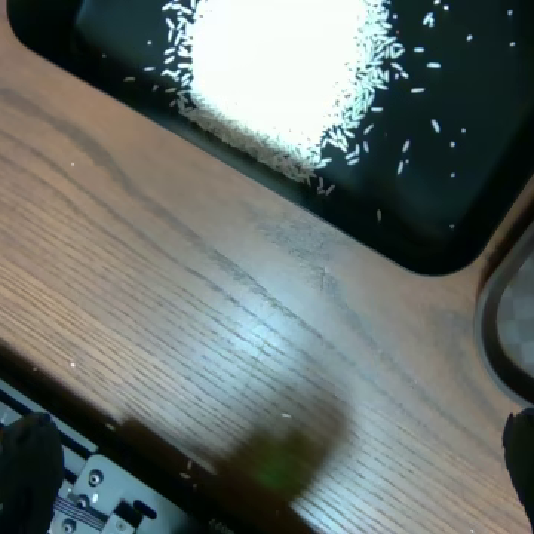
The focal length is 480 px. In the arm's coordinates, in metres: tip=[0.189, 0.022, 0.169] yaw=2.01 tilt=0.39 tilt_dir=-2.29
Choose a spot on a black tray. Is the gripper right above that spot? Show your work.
Black tray: pixel (454, 209)
Spot straight below the gripper: (330, 297)
Gap right in the image ≈ 0.065 m
Gap up in the image ≈ 0.050 m
Image right, in the arm's axes = (cos(yaw), sin(yaw)) = (cos(2.01), sin(2.01)) = (-0.425, 0.905)
Image up, in the arm's axes = (-sin(yaw), cos(yaw)) = (-0.905, -0.425)
Move = gap right × image right + gap up × image up = 0.065 × (-0.425, 0.905) + 0.050 × (-0.905, -0.425) = (-0.073, 0.038) m
Target = tip + move = (0.189, 0.022) + (-0.073, 0.038) = (0.116, 0.060) m
Length of the move = √((-0.073)² + 0.038²) = 0.082 m
Lined up (within 0.02 m)? 0.082 ≥ 0.02, so no
